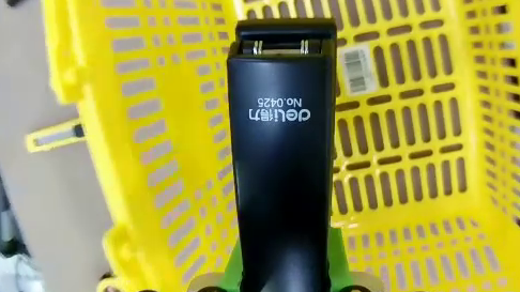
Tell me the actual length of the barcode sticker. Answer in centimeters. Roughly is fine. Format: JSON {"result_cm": 4}
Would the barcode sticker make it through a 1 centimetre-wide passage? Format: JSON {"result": false}
